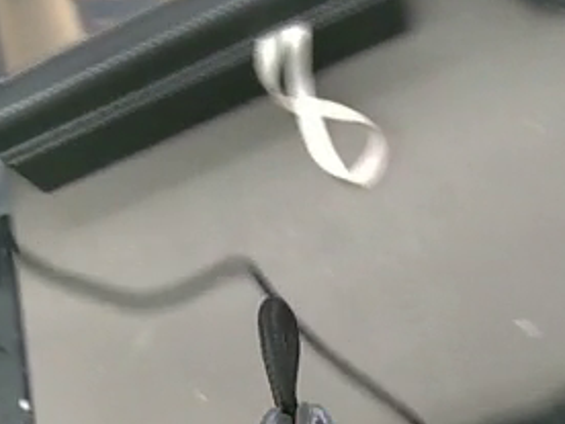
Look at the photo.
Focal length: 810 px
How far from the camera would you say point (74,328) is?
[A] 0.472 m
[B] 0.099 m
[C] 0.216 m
A
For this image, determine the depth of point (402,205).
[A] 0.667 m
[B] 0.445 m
B
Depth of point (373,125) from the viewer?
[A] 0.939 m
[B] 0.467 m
B
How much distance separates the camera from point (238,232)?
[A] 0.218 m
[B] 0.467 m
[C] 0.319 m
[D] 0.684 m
B
